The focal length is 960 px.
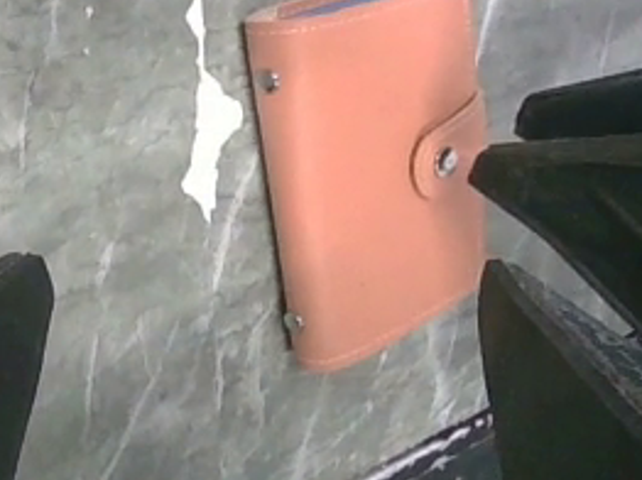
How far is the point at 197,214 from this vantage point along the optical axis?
0.851 feet

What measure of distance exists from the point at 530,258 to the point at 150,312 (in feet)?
0.561

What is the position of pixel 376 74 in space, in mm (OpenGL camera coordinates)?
(15, 46, -267)

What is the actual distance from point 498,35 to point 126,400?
0.175m

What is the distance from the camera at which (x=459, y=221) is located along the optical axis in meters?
0.307

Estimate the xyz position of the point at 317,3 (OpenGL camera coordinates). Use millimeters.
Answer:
(-1, 65, -260)

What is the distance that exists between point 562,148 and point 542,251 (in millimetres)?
132

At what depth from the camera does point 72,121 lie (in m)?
0.227

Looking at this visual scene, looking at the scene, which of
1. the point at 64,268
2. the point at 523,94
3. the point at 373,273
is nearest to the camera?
the point at 64,268

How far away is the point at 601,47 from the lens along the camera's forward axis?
0.373m

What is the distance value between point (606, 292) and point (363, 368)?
0.092m

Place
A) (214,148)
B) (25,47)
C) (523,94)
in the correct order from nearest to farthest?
1. (25,47)
2. (214,148)
3. (523,94)

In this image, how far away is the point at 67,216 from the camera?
0.233m

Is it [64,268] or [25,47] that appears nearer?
[25,47]

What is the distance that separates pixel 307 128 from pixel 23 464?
0.368 feet

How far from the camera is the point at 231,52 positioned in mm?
254

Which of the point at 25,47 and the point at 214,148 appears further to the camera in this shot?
the point at 214,148

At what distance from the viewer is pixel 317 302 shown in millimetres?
279

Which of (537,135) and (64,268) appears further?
(537,135)

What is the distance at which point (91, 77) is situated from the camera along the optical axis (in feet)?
0.748

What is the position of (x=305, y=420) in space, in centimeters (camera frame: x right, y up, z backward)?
(-0.5, -5.6, -30.8)

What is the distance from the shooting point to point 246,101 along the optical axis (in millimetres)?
261
